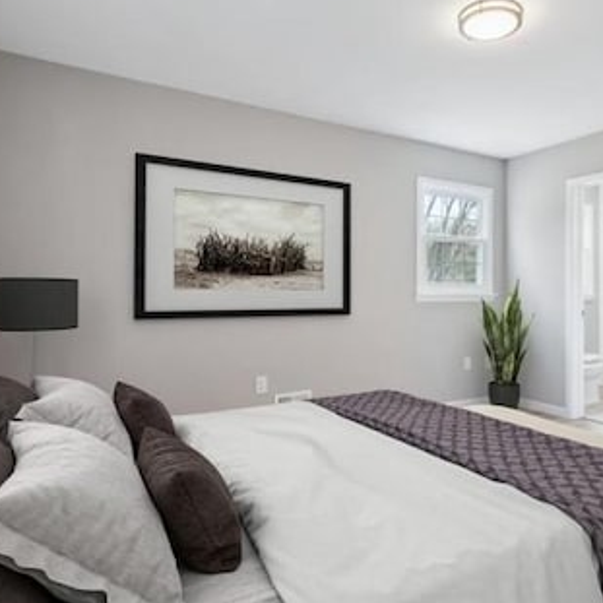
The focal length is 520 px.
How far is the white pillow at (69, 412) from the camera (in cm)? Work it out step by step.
Opposite edges: (17, 413), (132, 452)
True size ≈ 37.1 cm
Size in the image = √((132 − 17)² + (452 − 413)²) = 121 px
Distance from the camera = focal length × true size ÷ size in the image = 520 × 37.1 ÷ 121 = 159.4 cm
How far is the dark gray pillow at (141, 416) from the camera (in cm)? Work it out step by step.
Opposite edges: (114, 385), (139, 444)
True size ≈ 22.1 cm
Size in the image = √((139 − 114)² + (444 − 385)²) = 64 px
Distance from the camera = focal length × true size ÷ size in the image = 520 × 22.1 ÷ 64 = 179.6 cm
